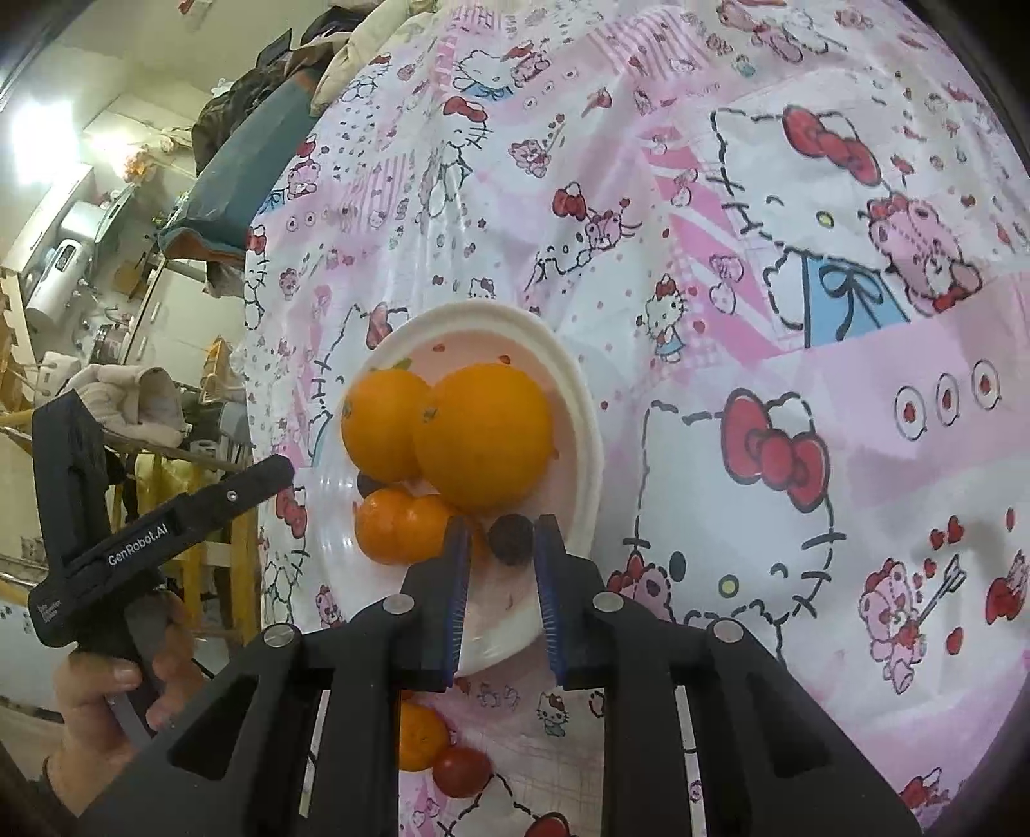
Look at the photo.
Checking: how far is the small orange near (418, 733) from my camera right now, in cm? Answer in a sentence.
The small orange near (418, 733) appears at a camera distance of 15.4 centimeters.
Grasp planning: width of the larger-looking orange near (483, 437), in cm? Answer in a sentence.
The estimated width of the larger-looking orange near (483, 437) is 5.9 centimeters.
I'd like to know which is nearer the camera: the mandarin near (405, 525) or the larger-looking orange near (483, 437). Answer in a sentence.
From the camera's viewpoint, the closer of the mandarin near (405, 525) and the larger-looking orange near (483, 437) is the larger-looking orange.
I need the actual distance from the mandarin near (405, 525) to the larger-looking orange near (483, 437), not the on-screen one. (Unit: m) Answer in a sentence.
The direct distance between the mandarin near (405, 525) and the larger-looking orange near (483, 437) works out to 0.064 meters.
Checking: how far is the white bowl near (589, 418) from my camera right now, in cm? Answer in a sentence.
The estimated depth of the white bowl near (589, 418) from the camera is 14.9 centimeters.
